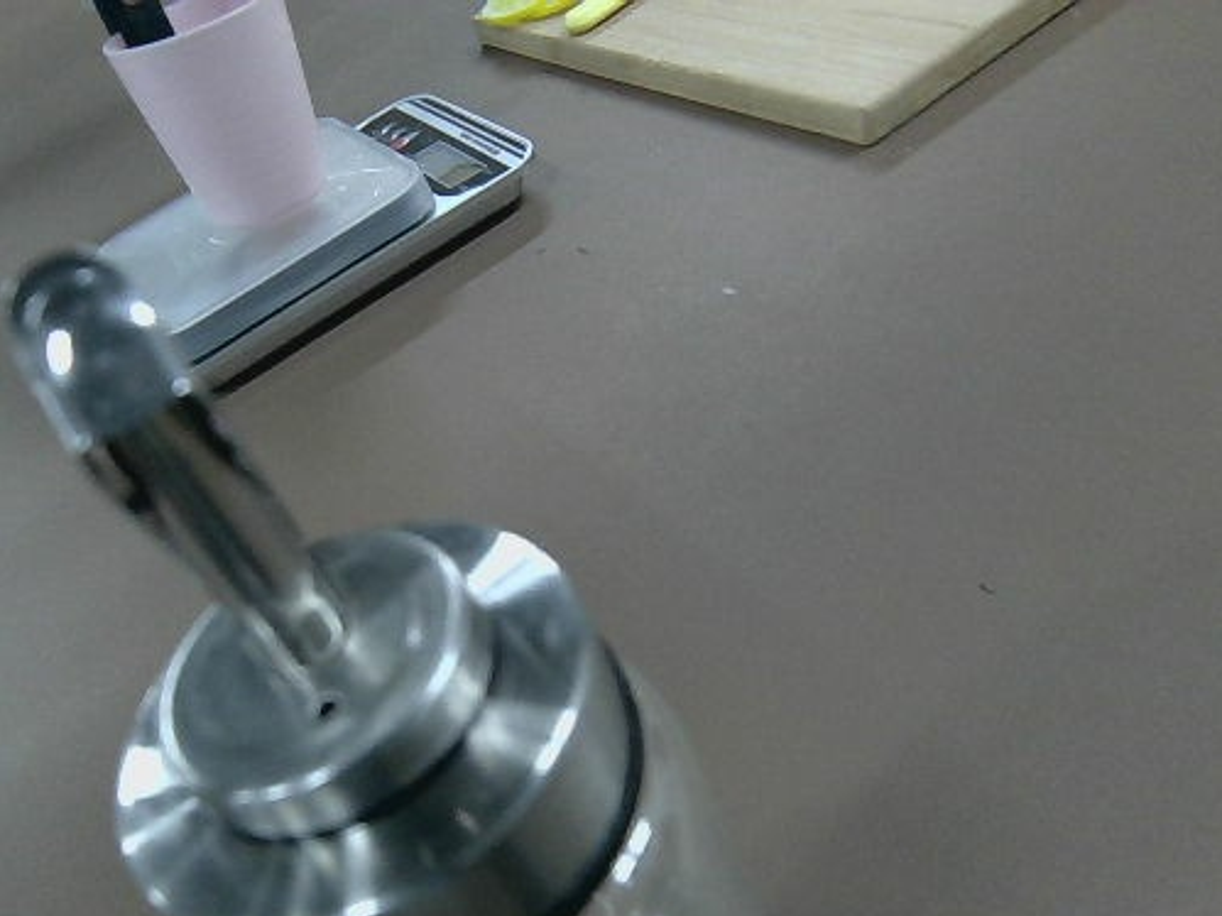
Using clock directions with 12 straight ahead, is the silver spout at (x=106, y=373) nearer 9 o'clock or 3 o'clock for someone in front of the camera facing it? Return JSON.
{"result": "3 o'clock"}
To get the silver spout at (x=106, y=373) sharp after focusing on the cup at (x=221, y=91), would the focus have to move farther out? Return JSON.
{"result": "no"}
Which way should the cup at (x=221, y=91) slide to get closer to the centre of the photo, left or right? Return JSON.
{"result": "right"}
